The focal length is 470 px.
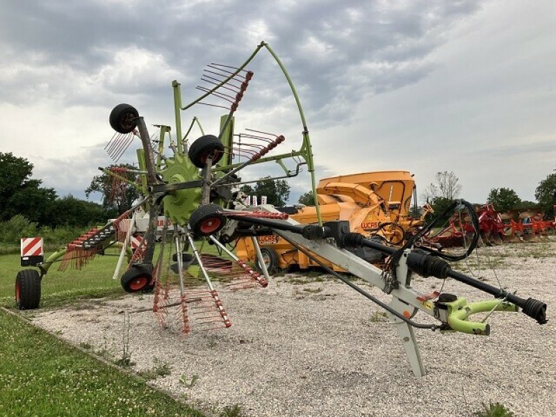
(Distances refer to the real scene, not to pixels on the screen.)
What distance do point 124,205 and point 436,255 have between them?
4.95 m

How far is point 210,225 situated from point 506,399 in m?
3.14

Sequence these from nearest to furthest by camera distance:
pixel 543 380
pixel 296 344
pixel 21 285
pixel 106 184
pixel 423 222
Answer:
pixel 543 380
pixel 296 344
pixel 106 184
pixel 21 285
pixel 423 222

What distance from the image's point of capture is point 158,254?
6.91 m

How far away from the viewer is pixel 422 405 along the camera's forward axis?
3961 millimetres

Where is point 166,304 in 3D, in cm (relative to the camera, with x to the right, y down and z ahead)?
(-174, 150, 730)

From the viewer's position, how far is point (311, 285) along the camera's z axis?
11.1 metres

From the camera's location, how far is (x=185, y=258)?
261 inches

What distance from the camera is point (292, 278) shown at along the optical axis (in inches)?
489

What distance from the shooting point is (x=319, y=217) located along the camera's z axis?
183 inches

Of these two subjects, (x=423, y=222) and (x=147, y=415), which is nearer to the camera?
(x=147, y=415)

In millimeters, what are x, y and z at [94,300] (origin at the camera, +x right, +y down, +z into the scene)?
(-3838, 1930, 9805)

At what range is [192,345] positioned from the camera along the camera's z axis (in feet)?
19.8

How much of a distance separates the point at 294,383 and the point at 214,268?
81.1 inches

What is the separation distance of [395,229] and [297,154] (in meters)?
9.01

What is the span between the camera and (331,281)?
1156 centimetres

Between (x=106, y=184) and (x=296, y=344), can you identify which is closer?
(x=296, y=344)

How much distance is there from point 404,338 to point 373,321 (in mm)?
2655

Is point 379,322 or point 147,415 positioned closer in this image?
point 147,415

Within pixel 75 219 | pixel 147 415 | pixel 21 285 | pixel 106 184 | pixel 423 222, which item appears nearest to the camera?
pixel 147 415

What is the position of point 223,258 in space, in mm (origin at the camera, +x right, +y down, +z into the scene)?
(-768, 709, 6582)

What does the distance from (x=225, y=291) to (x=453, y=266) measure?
6.95 metres

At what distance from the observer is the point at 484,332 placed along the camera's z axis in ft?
11.4
